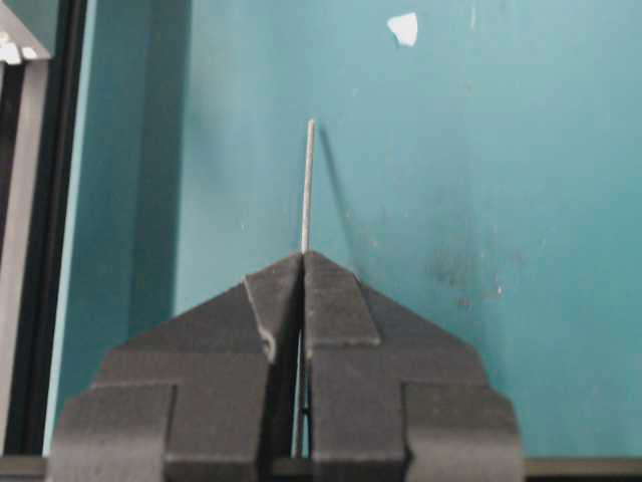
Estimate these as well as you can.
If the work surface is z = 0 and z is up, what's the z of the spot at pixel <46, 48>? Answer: 4.1 cm
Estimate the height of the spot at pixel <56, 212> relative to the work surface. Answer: 2.5 cm
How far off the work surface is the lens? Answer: 19.3 cm
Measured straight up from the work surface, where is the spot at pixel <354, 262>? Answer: 0.0 cm
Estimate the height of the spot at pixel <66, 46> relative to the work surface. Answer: 2.6 cm
